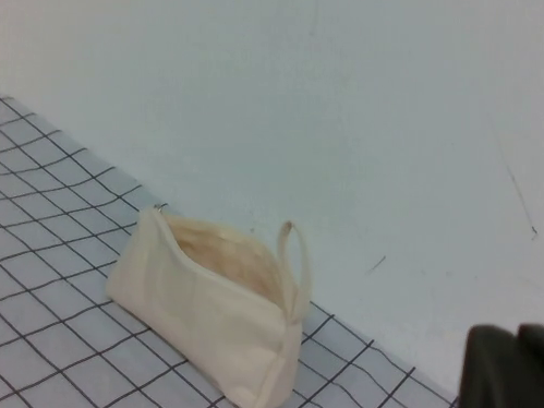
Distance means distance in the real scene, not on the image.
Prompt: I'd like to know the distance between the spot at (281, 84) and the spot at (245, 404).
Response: Looks like 300 mm.

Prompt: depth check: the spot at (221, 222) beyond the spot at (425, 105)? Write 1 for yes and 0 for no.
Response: 1

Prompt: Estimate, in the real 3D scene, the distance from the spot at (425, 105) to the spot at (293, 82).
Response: About 130 mm, straight-line.

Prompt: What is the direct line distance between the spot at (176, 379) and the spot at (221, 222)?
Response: That's roughly 219 mm.

